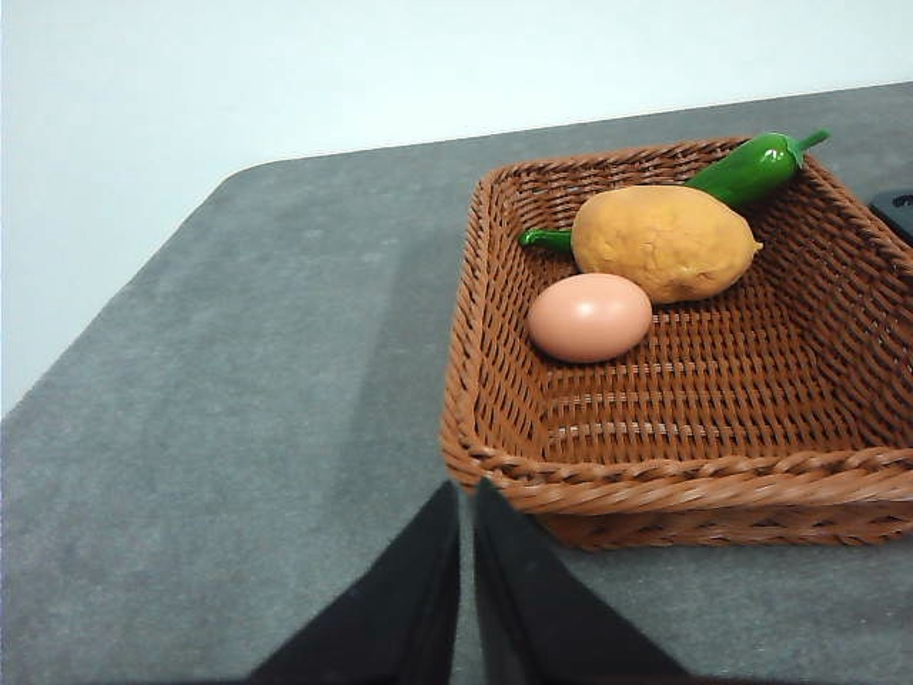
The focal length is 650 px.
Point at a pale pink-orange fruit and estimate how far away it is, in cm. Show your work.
Pixel: (591, 316)
Edge pixels: (527, 318), (652, 318)
Size in the image = 652 - 527 = 125 px
Actual size ≈ 6.0 cm
Distance = focal length * actual size / size in the image = 650 * 6.0 / 125 = 31.2 cm
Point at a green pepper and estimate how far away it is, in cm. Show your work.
Pixel: (749, 169)
Edge pixels: (745, 141), (775, 187)
Size in the image = sqrt((775 - 745)^2 + (187 - 141)^2) = 55 px
Actual size ≈ 3.2 cm
Distance = focal length * actual size / size in the image = 650 * 3.2 / 55 = 37.8 cm
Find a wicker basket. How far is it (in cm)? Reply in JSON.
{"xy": [684, 480], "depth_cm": 19.2}
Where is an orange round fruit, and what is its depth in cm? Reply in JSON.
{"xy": [662, 240], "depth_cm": 32.1}
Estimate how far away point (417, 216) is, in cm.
54.3
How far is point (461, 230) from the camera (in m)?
0.508
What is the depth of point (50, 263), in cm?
78.7
